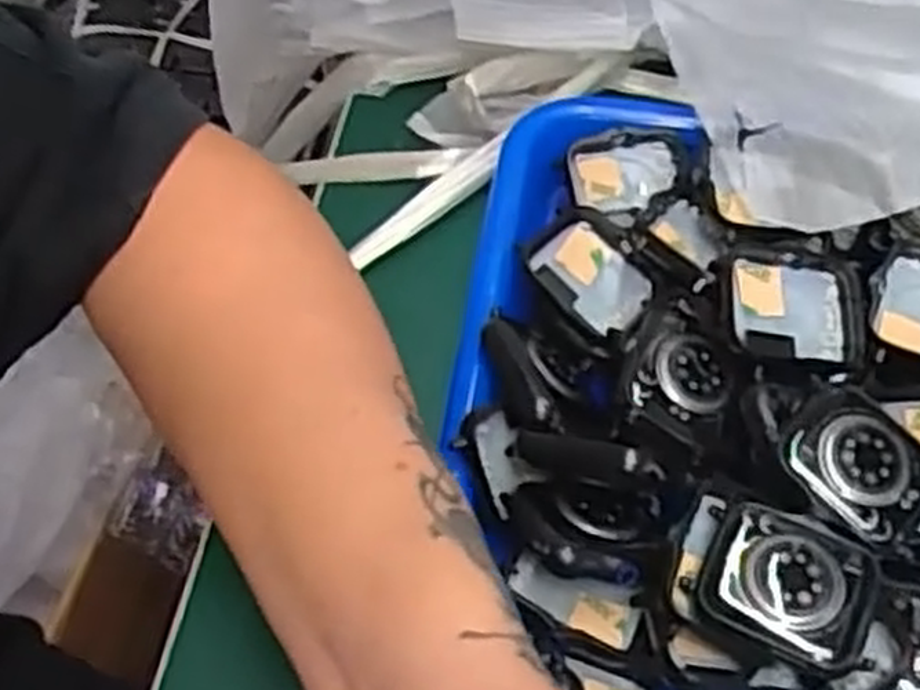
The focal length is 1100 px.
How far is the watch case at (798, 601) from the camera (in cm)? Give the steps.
Edges: (707, 555), (869, 623)
Actual size: about 4.5 cm
Apparent size = sqrt((869 - 707)^2 + (623 - 555)^2) = 176 px
Distance = focal length * actual size / apparent size = 1100 * 4.5 / 176 = 28.1 cm
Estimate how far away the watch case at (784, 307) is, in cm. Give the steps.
Edges: (727, 307), (863, 307)
Actual size: about 4.1 cm
Apparent size = 863 - 727 = 136 px
Distance = focal length * actual size / apparent size = 1100 * 4.1 / 136 = 33.2 cm
